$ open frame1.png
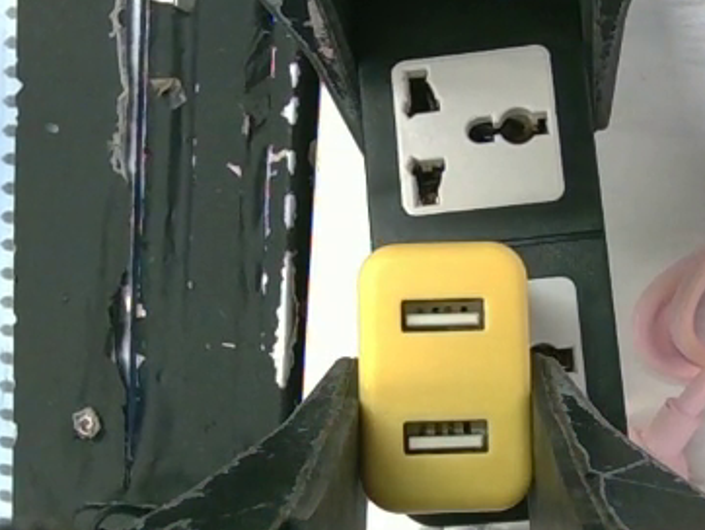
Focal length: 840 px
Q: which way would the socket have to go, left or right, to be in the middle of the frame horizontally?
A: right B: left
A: B
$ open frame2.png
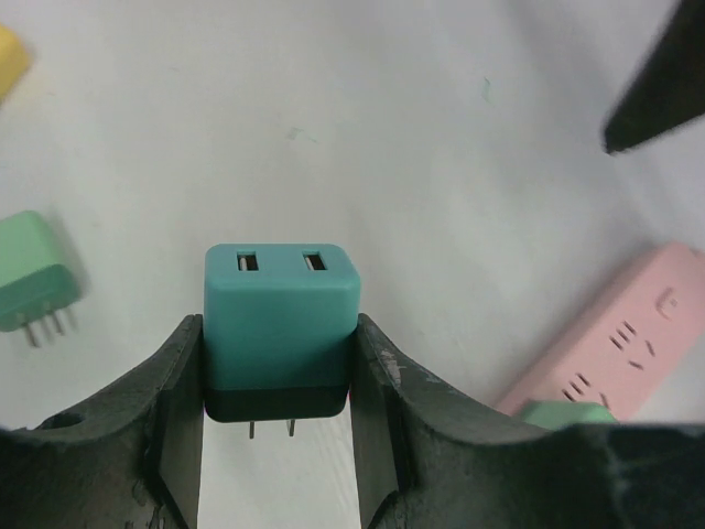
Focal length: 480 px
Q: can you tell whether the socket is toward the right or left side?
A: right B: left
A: A
